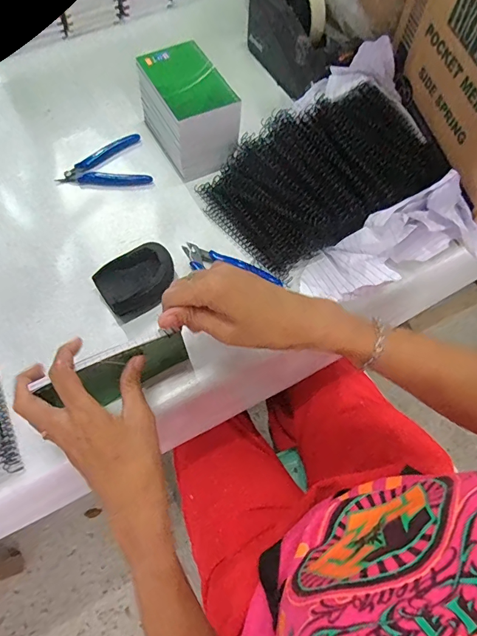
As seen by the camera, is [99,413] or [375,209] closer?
[99,413]

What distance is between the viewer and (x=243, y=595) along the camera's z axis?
450mm

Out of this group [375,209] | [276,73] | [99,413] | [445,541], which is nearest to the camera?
[445,541]

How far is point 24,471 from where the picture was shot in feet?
1.226

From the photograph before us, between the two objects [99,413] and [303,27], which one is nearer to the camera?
[99,413]

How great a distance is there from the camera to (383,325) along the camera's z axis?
0.337 meters

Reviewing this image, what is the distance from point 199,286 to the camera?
1.079ft

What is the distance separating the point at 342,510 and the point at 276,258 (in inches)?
10.43

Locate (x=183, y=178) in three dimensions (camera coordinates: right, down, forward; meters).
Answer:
(-0.071, -0.179, 0.527)

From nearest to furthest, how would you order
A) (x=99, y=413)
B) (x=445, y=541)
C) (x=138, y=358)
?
(x=445, y=541) → (x=99, y=413) → (x=138, y=358)

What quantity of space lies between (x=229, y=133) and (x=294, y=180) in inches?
4.06

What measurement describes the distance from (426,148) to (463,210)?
91mm

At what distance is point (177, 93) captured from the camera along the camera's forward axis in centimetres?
46.9

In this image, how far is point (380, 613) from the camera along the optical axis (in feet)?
0.754

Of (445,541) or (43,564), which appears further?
(43,564)

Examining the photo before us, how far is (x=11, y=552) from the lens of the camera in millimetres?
966

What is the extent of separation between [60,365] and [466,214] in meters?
0.442

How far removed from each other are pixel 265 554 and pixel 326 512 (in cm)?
9.8

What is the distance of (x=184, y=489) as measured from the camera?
56.4cm

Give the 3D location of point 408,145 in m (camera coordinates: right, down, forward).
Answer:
(0.200, -0.204, 0.488)

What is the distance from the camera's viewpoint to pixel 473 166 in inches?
17.35

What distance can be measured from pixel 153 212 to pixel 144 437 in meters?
0.291

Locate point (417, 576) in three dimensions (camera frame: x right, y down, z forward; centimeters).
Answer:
(10.8, 15.6, 24.7)
